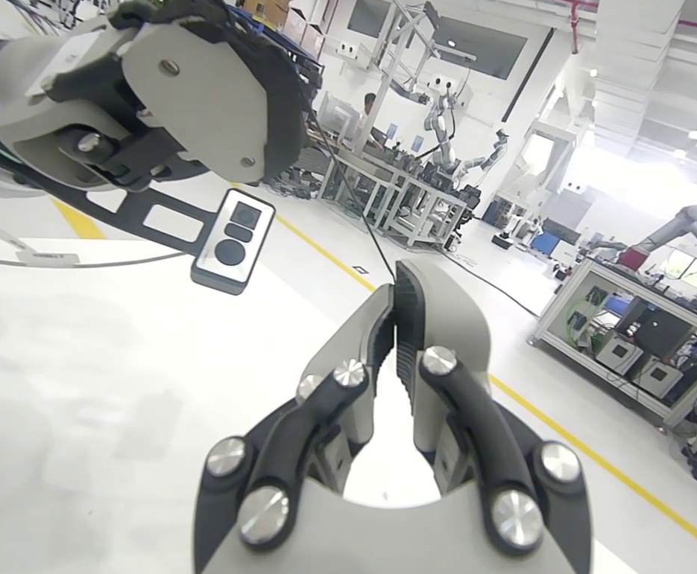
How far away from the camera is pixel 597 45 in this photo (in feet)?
13.523

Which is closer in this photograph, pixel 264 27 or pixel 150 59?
pixel 150 59

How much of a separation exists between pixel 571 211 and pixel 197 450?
6.832 metres

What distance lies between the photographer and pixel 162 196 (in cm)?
23.2

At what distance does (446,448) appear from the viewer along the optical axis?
0.265 feet

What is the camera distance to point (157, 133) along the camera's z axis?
0.132 meters

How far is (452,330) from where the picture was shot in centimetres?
9.6

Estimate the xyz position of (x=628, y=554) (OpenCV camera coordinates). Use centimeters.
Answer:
(117.9, 112.4, 126.0)

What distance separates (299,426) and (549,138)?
7.073m

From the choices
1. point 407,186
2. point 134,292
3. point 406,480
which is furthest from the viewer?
point 407,186

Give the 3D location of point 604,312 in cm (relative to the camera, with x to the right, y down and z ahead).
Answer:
(243.5, 24.2, 283.4)

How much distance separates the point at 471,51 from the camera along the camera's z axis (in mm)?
5713

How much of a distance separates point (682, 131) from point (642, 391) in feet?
16.652

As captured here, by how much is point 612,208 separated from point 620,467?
5088mm

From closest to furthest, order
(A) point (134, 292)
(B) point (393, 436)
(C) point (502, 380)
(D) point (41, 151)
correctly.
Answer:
(D) point (41, 151) → (B) point (393, 436) → (A) point (134, 292) → (C) point (502, 380)

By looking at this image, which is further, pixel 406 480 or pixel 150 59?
pixel 406 480

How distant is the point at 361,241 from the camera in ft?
12.044

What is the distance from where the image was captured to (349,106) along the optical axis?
4.279 metres

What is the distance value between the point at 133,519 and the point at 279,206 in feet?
11.304

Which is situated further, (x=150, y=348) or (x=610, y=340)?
(x=610, y=340)

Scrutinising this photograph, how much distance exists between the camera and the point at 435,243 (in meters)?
4.526

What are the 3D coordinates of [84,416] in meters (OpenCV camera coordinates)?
(-0.213, 0.106, 0.309)

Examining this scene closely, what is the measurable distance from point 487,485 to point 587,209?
6907mm
